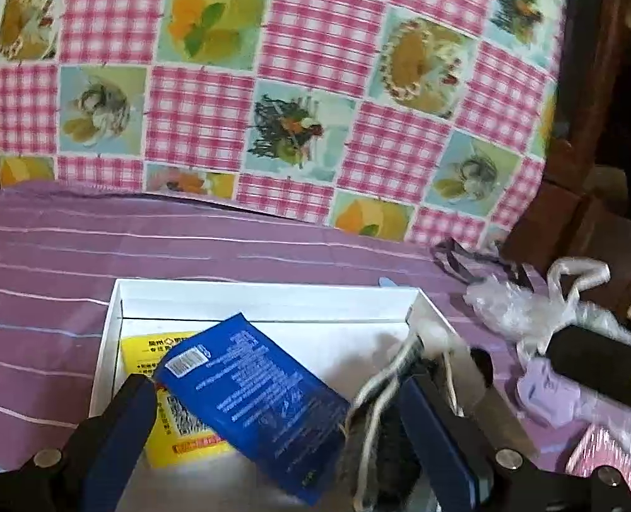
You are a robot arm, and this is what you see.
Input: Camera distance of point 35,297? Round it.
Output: 27 centimeters
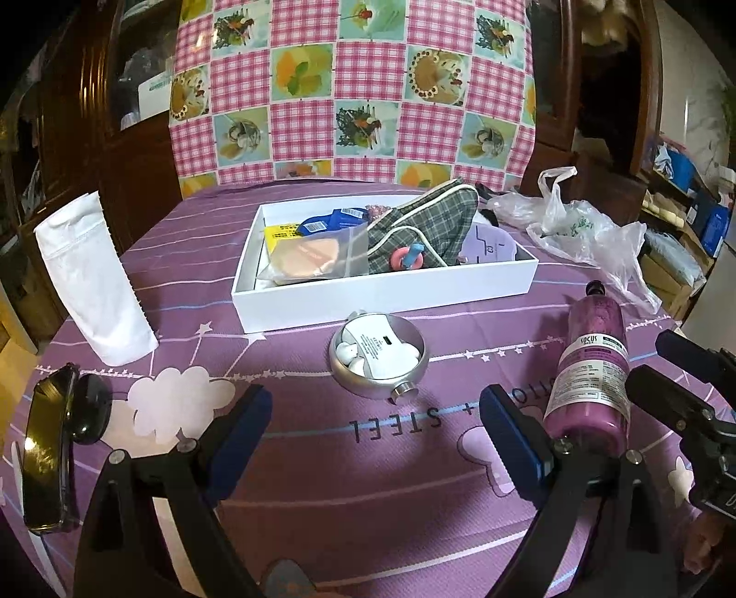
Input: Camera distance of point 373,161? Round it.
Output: 51 centimeters
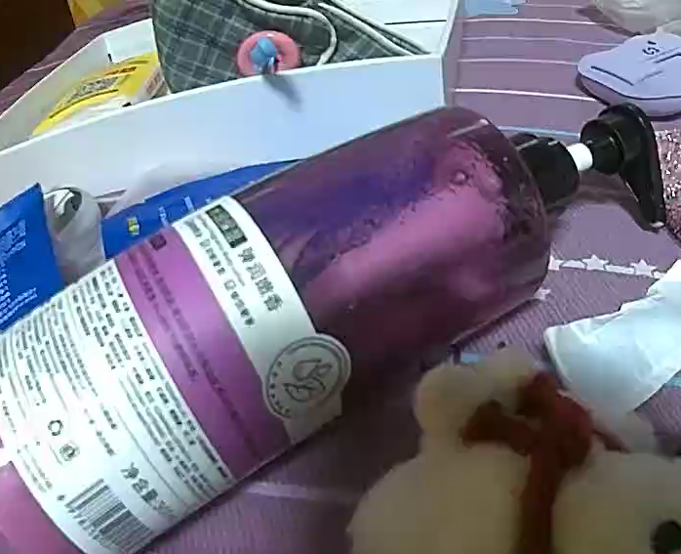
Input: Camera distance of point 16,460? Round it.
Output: 9 centimeters
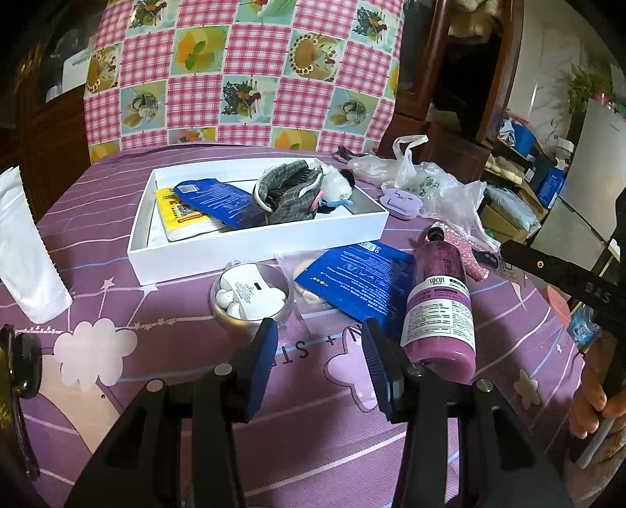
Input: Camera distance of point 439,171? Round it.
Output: 35 centimeters
